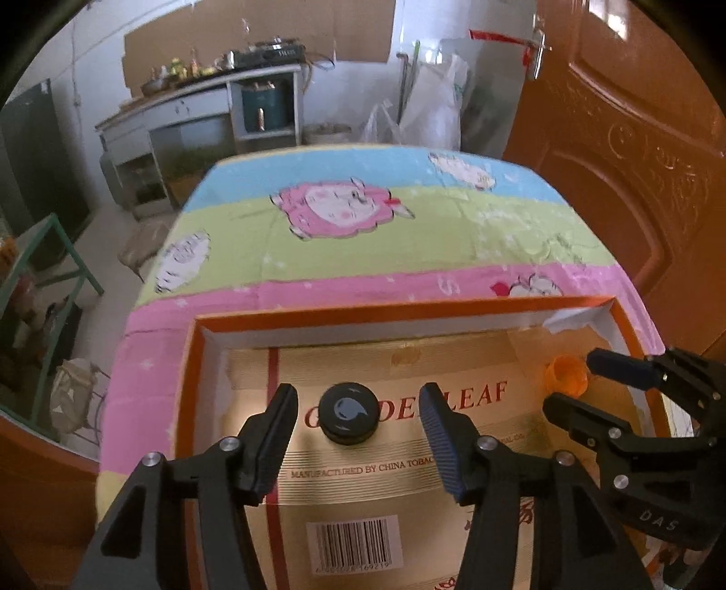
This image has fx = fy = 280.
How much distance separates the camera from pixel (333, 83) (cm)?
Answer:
123.9
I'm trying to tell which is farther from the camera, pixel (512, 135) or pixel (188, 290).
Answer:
pixel (512, 135)
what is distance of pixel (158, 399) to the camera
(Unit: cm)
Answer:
12.9
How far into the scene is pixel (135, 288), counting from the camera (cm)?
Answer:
100.0
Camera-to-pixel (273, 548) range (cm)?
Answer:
9.0
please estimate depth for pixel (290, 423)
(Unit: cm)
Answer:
10.1
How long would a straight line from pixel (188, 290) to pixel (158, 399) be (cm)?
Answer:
8.7
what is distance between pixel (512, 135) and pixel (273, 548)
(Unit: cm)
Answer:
105.7
